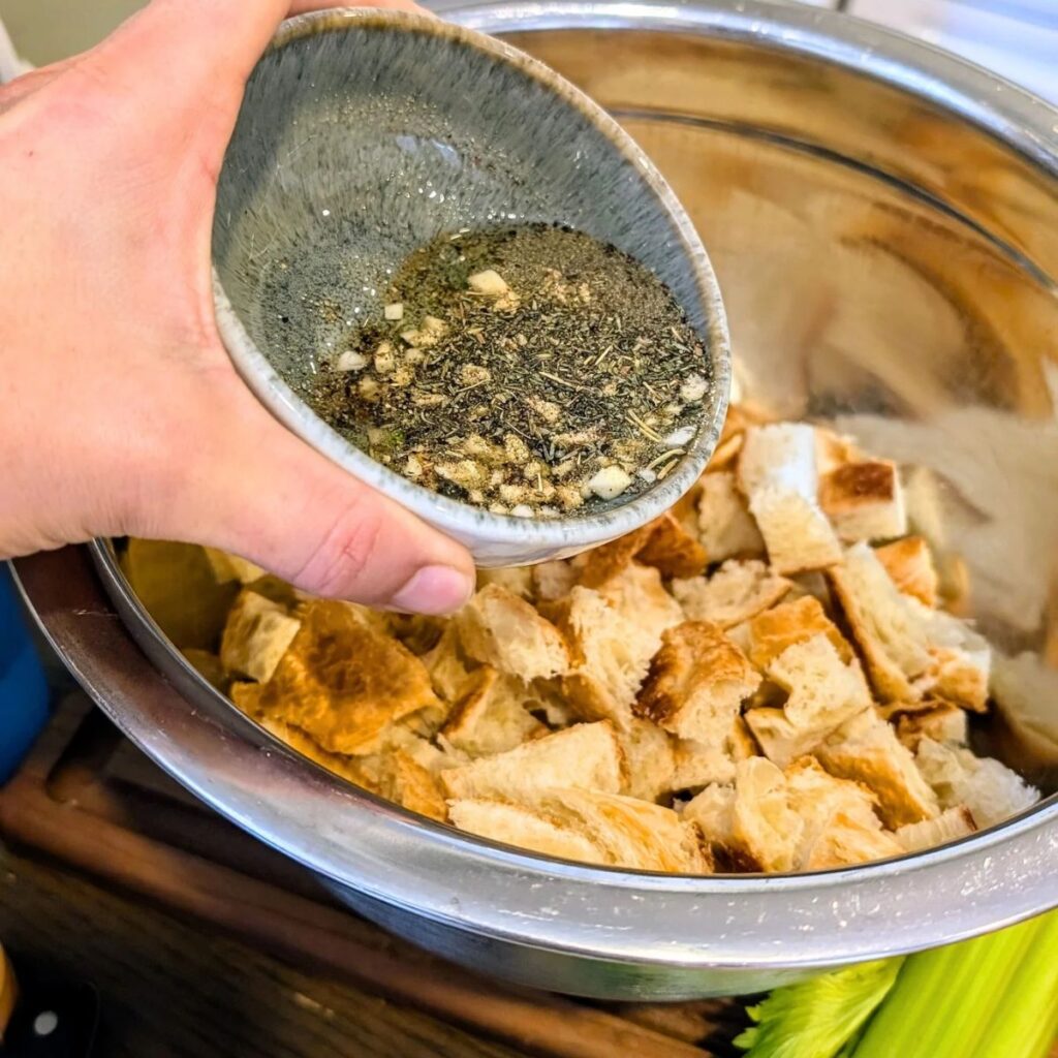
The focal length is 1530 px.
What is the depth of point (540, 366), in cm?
29.5
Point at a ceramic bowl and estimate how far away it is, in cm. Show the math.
Location: (415, 179)
Edge pixels: (259, 64), (695, 475)
Size in pixels = √((695 − 259)² + (475 − 64)²) = 599 px
True size ≈ 11.8 cm
Distance = focal length × true size / size in pixels = 1530 × 11.8 / 599 = 30.1 cm
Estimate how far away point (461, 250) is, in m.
0.315
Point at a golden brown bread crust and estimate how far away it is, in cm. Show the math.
Location: (344, 681)
Edge pixels: (276, 668), (439, 701)
Size in pixels = √((439 − 276)² + (701 − 668)²) = 166 px
True size ≈ 3.6 cm
Distance = focal length × true size / size in pixels = 1530 × 3.6 / 166 = 33.2 cm
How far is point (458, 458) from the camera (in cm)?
27.8
